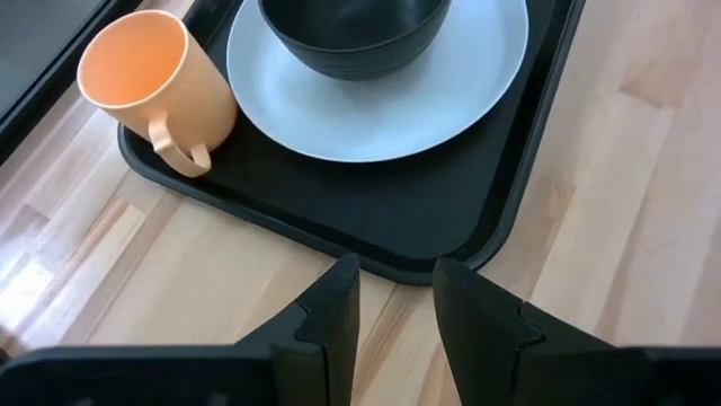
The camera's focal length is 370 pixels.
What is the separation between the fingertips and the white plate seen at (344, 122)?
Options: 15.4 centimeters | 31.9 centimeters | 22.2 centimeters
22.2 centimeters

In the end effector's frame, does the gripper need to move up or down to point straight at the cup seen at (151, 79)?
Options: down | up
up

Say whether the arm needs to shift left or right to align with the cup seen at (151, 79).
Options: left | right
left

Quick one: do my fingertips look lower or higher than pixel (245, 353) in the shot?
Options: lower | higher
higher

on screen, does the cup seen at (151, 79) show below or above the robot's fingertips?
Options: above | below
above

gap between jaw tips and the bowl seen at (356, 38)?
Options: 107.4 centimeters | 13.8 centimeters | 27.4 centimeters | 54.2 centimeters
27.4 centimeters

